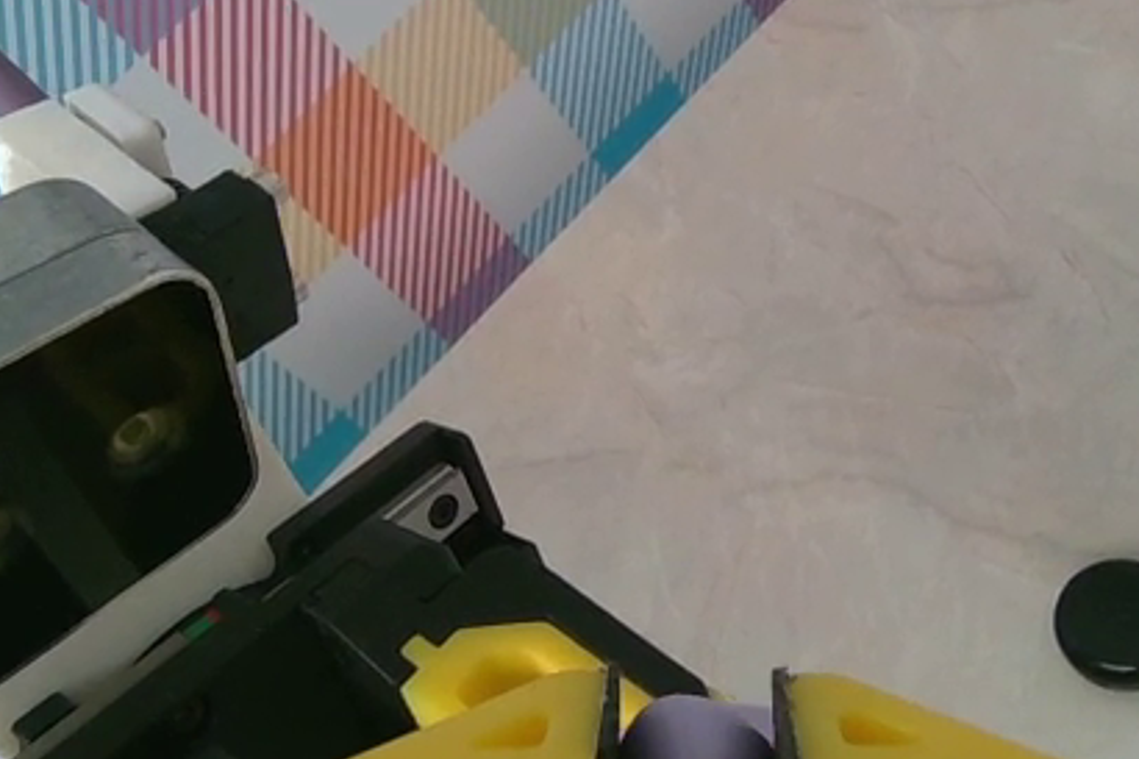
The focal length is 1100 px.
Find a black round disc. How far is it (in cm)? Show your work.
Position in the image: (1120, 607)
Edge pixels: (1123, 560), (1123, 688)
Size in pixels = 688 - 560 = 128 px
Real size ≈ 4.7 cm
Distance from the camera = focal length · real size / size in pixels = 1100 · 4.7 / 128 = 40.4 cm
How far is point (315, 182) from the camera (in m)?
0.705
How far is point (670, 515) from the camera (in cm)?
55.9
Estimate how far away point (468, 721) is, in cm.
7.9
